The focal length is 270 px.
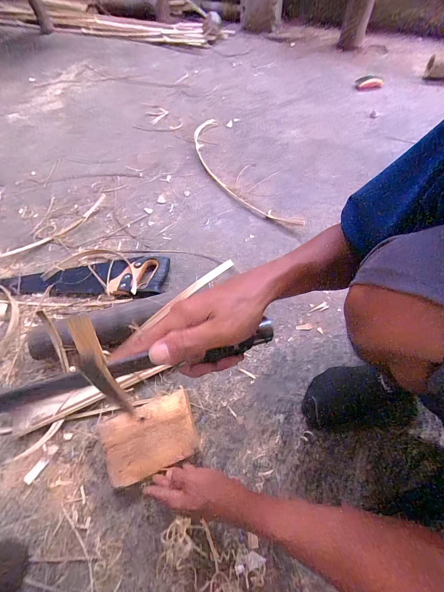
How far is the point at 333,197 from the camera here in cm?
81.9

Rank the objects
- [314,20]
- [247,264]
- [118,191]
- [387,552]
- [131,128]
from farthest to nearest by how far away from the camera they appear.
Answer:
[314,20], [131,128], [118,191], [247,264], [387,552]

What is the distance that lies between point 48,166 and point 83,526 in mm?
1021

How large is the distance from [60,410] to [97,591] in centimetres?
29.3

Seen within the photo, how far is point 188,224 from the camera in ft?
2.61

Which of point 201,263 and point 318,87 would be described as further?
point 318,87

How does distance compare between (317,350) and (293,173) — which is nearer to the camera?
(317,350)

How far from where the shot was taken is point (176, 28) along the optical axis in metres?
1.42

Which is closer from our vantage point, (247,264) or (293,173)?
(247,264)

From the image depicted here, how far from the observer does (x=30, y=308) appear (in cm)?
67.2

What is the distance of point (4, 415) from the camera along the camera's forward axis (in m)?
0.55

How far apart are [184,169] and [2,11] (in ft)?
4.40

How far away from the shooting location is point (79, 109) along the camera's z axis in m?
1.10

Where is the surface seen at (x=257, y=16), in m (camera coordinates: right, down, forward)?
(0.184, -1.433, 1.400)

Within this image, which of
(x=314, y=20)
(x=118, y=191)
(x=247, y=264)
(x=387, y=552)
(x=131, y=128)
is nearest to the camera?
(x=387, y=552)

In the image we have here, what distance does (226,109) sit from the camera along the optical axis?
1074mm

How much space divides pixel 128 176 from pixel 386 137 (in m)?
0.87

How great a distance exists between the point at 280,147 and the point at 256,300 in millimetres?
885

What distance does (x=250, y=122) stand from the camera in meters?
1.02

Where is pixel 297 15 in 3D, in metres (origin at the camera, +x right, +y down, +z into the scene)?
(0.358, -1.333, 1.297)

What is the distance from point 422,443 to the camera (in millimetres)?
505

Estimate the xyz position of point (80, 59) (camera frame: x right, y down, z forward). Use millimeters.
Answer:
(-642, -1073, 1238)

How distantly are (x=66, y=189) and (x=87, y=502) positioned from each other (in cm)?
85.1
